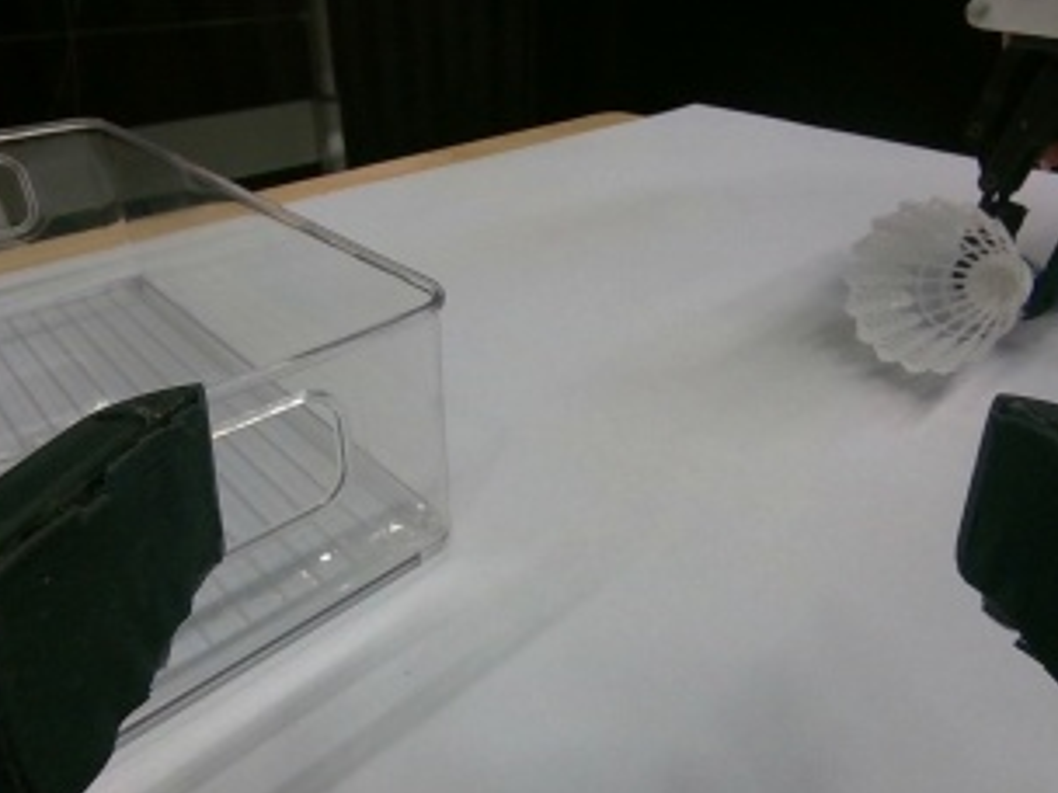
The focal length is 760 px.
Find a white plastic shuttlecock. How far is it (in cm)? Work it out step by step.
Position in the image: (941, 276)
Endpoints: (876, 219), (986, 345)
Size in the image = √((986 - 876)² + (345 - 219)²) = 167 px
Actual size ≈ 6.2 cm
Distance from the camera = focal length · actual size / size in the image = 760 · 6.2 / 167 = 28.2 cm
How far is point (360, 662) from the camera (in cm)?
18.4
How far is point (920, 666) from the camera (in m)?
0.185
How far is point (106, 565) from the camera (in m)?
0.069
